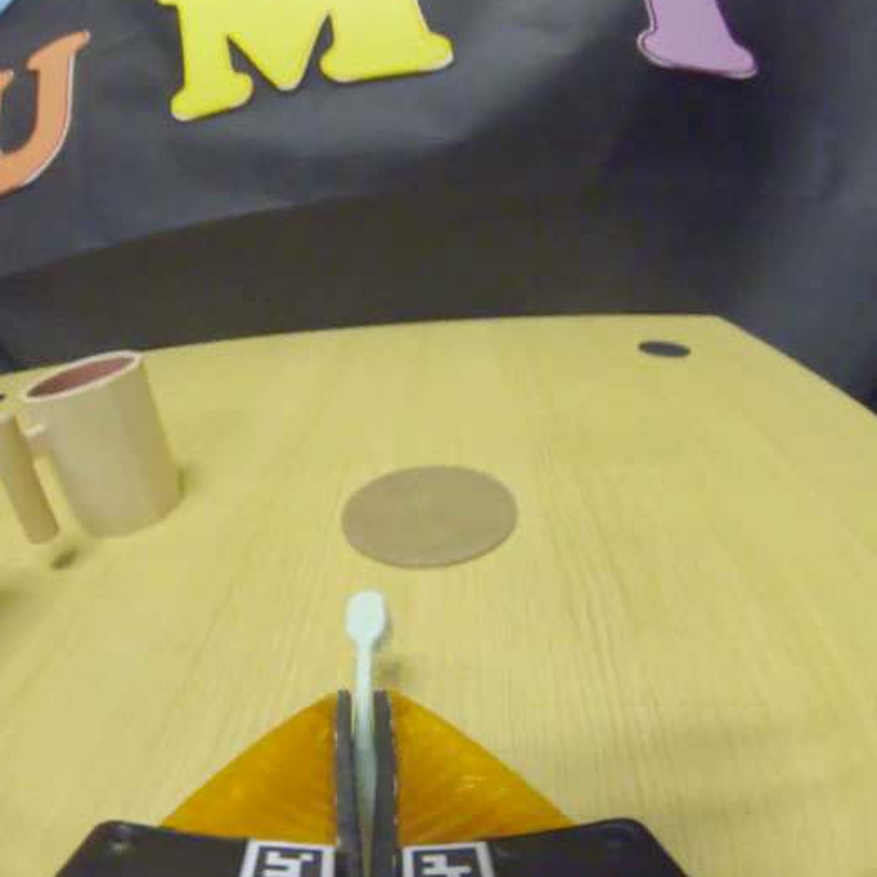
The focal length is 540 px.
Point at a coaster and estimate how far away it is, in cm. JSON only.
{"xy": [430, 515], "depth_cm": 27.5}
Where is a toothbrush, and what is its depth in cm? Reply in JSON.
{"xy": [365, 653], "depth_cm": 15.3}
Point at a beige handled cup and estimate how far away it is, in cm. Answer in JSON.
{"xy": [103, 442], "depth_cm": 25.8}
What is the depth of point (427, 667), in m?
0.186
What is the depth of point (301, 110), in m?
0.505
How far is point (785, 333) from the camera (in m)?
0.503
